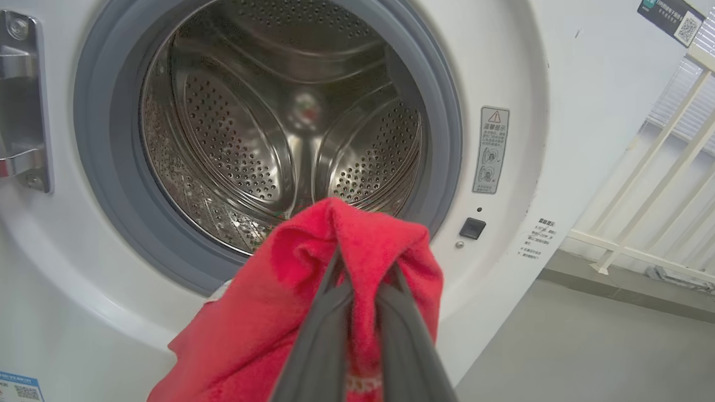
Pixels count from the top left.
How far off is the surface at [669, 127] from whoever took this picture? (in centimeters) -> 109.9 centimeters
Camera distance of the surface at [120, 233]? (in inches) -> 10.9 inches
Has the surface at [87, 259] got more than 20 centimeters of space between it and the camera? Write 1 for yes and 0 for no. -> 1
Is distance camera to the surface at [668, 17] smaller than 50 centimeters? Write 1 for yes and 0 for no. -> 1
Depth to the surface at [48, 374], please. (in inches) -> 13.0 inches
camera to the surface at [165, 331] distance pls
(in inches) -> 13.0 inches
